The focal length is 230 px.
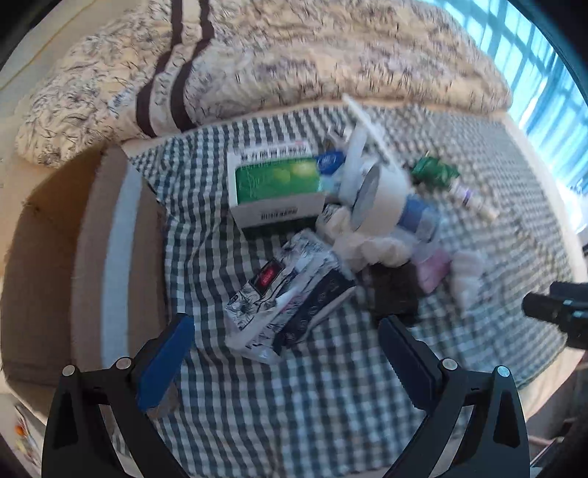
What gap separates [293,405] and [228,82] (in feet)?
1.677

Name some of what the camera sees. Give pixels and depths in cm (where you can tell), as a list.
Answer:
- brown cardboard box (55, 257)
- bright window (544, 74)
- patterned tissue pack (290, 294): 17.8 cm
- patterned quilt (294, 55): 32.3 cm

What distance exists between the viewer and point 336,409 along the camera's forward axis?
171mm

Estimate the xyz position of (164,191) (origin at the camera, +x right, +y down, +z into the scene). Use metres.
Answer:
(-0.179, -0.084, 0.283)

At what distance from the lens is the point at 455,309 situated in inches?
8.22

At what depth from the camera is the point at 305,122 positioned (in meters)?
0.313

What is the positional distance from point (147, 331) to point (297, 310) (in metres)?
0.141

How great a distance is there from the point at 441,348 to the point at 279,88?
473 millimetres

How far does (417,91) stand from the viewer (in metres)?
0.366

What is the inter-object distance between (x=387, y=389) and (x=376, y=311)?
0.268 feet

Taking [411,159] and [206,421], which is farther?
[411,159]

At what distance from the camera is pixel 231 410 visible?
17.5cm

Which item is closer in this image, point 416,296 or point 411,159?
point 416,296

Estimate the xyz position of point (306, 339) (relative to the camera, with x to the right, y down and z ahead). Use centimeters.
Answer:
(1.7, 8.5, 20.2)

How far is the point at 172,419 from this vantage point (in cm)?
16.8

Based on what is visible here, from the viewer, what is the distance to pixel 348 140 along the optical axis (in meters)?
0.274

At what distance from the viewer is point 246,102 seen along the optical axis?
0.340 metres

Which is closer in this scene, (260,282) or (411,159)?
(260,282)
